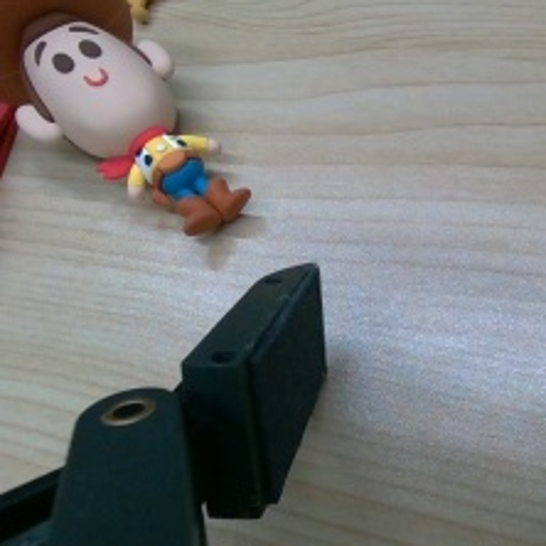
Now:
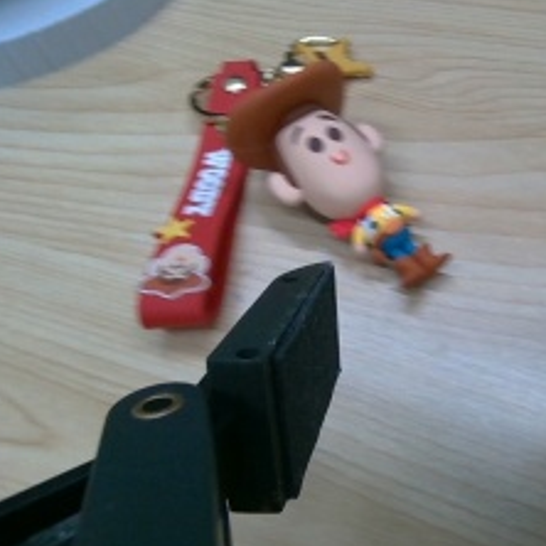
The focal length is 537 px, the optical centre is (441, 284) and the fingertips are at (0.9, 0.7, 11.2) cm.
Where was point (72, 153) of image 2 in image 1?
out of view
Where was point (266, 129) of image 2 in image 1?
[5, 48]
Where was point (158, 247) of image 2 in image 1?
out of view
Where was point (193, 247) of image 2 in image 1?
out of view
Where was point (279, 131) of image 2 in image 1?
[23, 51]
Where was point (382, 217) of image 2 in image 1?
[157, 150]
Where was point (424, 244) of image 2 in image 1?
[218, 180]
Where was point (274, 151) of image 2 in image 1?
[23, 77]
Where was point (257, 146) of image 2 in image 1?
[0, 73]
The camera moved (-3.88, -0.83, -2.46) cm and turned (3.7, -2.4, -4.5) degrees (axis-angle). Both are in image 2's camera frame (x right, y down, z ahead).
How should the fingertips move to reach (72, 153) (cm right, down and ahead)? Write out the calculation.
Same point in image 1: out of view, so can't triangulate
Depth ≈ 17.7 cm
Right of the camera ≈ -12.3 cm
Down from the camera ≈ -4.4 cm
Offset = (right, down, depth) - fingertips = (-12.3, -4.4, 17.7) - (0.9, 0.7, 11.2) = (-13.2, -5.1, 6.5) cm
Between the fingers? no
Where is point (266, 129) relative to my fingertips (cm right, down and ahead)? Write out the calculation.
Same point in image 1: (5, 48)
Lens distortion: small
Corrected for the turn = (5, 48) rotated by (-3.7, 2.4, 4.5) degrees = (69, 64)
Parallax in x = 69 - 266 = -197 px
Pixels from centre = 69 - 441 = -372 px
Depth = (focal length · move right - pixels from centre · move ahead) / parallax = (537 · (-3.88) - (-372) · (-2.46)) / (-197) = (-2083.56 - 915.12) / (-197) = -2998.68 / (-197) = 15.2 cm
Right of the camera = (x - centre x) · depth / focal length = (266 - 441) · 15.2 / 537 = -5.0 cm
Down from the camera = (y - centre y) · depth / focal length = (129 - 284) · 15.2 / 537 = -4.4 cm
Offset = (right, down, depth) - fingertips = (-5.0, -4.4, 15.2) - (0.9, 0.7, 11.2) = (-5.9, -5.1, 4.0) cm
Between the fingers? no
